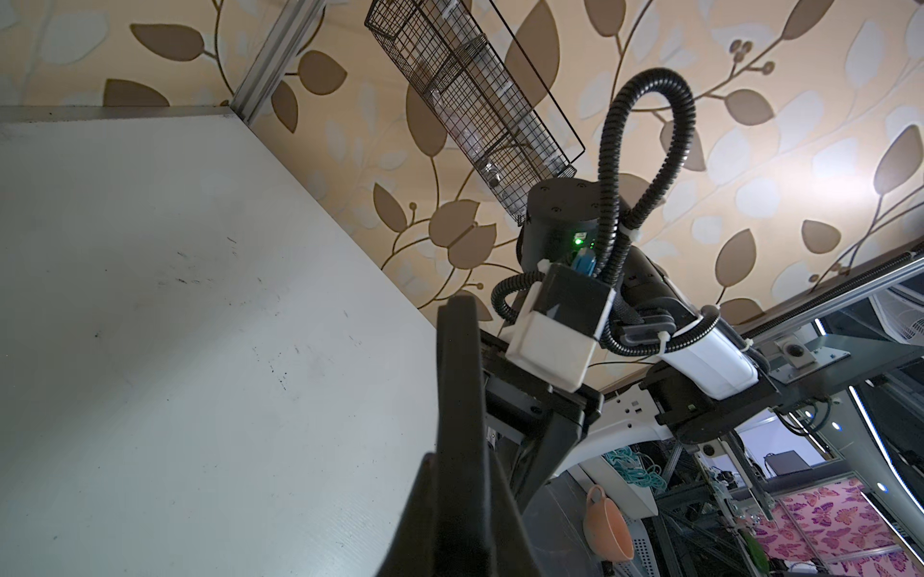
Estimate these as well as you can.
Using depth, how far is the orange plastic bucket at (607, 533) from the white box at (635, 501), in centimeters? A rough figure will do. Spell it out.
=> Twenty-three centimetres
